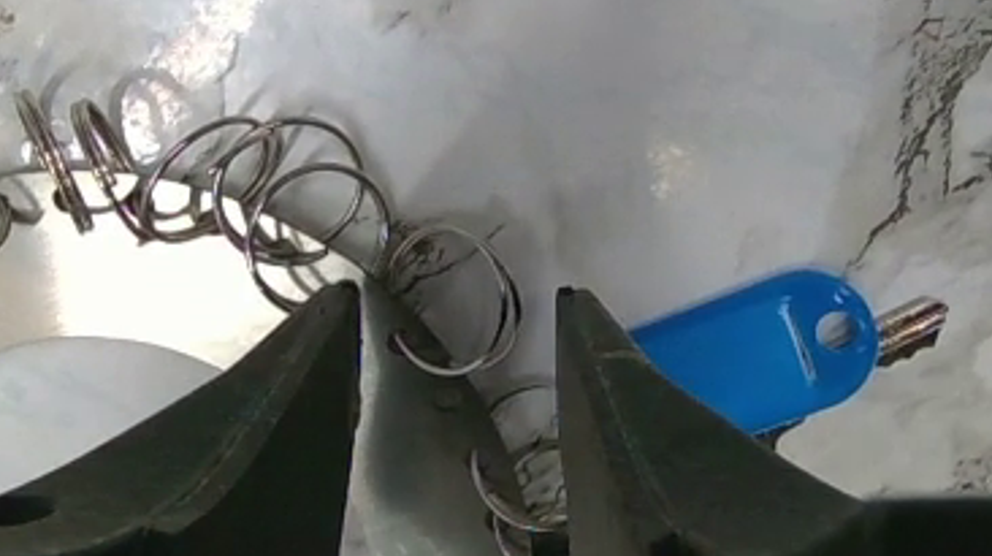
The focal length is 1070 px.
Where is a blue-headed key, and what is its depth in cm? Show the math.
Position in the image: (779, 343)
Endpoints: (772, 274), (822, 409)
Size in pixels = √((822 − 772)² + (409 − 274)²) = 144 px
Real size ≈ 2.3 cm
Depth = focal length × real size / size in pixels = 1070 × 2.3 / 144 = 17.1 cm
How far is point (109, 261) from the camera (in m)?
0.167
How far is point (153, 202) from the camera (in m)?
0.164
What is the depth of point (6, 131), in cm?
16.2
